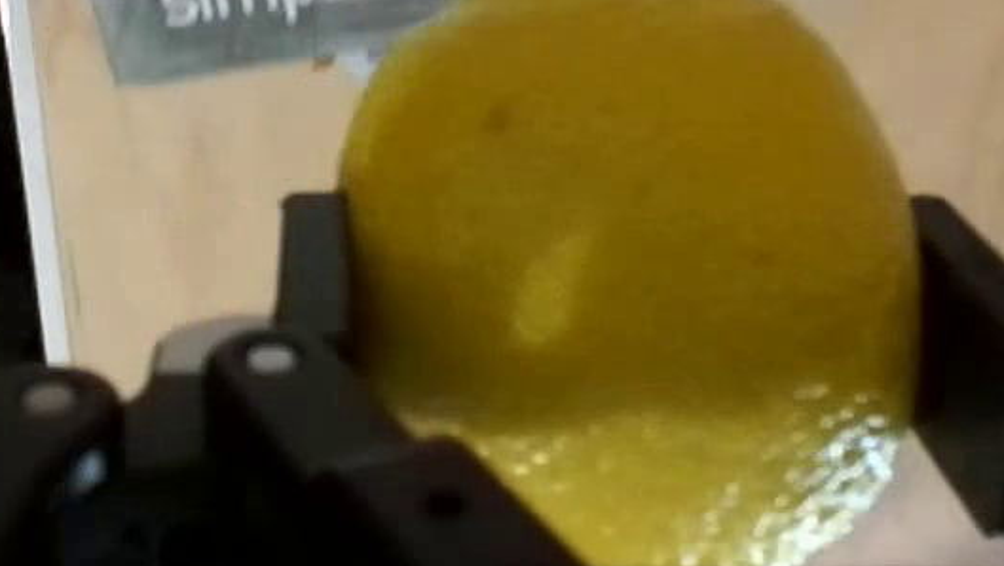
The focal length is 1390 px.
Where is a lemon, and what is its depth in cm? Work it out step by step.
Position in the image: (615, 179)
Edge pixels: (388, 55), (899, 446)
Size in pixels = √((899 - 388)² + (446 - 55)²) = 643 px
True size ≈ 6.8 cm
Depth = focal length · true size / size in pixels = 1390 · 6.8 / 643 = 14.7 cm
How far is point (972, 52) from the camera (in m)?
0.366
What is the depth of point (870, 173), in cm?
14.3
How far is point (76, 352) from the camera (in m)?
0.426
